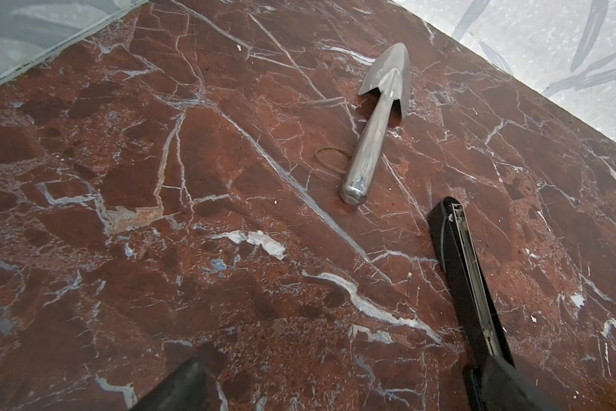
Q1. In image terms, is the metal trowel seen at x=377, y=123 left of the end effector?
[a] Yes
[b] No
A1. [b]

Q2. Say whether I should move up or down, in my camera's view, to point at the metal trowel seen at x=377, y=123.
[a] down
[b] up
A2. [b]

